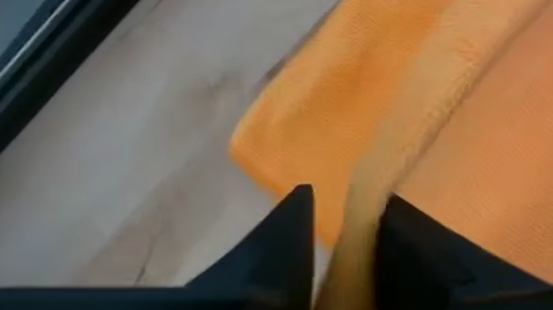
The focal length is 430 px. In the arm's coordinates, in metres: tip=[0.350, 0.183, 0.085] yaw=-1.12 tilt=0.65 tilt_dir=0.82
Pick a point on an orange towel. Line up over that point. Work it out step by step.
Orange towel: at (360, 232)
Going straight down, the gripper lands at: (372, 218)
Gap right in the picture ≈ 0.009 m, after correcting for the viewing angle (in raw pixels, the point is left of the landing spot)
Gap up in the picture ≈ -0.009 m
Picture right, in the arm's axes = (cos(yaw), sin(yaw)) = (cos(-1.12), sin(-1.12)) = (0.436, -0.900)
Picture up, in the arm's axes = (-sin(yaw), cos(yaw)) = (0.900, 0.436)
Move = gap right × picture right + gap up × picture up = 0.009 × (0.436, -0.900) + (-0.009) × (0.900, 0.436) = (-0.004, -0.012) m
Target = tip + move = (0.350, 0.183) + (-0.004, -0.012) = (0.346, 0.171) m
Distance to move = √((-0.004)² + (-0.012)²) = 0.013 m
Lined up before the move (within 0.02 m)? 0.013 < 0.02, so yes
